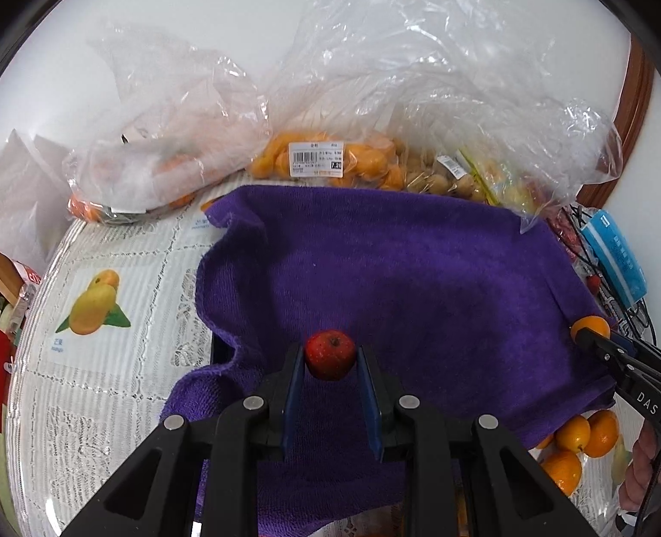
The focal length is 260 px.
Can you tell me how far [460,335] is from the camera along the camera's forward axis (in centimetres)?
16.7

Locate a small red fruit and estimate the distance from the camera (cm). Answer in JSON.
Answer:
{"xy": [330, 353], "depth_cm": 11.5}

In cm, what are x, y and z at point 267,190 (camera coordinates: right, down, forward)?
(-4.9, -6.0, 19.3)

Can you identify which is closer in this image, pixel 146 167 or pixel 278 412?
pixel 278 412

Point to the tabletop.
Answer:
(98, 375)

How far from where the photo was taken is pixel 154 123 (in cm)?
13.5

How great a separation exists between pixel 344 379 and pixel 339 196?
0.449 ft

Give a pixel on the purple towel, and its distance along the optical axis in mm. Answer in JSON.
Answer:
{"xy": [420, 267], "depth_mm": 204}

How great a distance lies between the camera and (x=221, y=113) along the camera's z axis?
0.14 metres

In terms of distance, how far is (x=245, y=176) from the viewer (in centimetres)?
26.5

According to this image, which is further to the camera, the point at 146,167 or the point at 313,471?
the point at 146,167

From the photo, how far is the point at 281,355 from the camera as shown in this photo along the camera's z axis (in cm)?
14.3

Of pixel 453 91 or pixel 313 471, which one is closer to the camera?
pixel 313 471

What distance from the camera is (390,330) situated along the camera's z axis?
0.16 m

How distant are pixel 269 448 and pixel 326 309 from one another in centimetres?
11.4

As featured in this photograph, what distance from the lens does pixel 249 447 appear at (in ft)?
0.18

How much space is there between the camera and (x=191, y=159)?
16.5 centimetres

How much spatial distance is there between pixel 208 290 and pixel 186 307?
53mm

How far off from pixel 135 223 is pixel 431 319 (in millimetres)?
281

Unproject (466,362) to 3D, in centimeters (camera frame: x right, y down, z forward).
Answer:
(9.2, 6.2, 15.3)
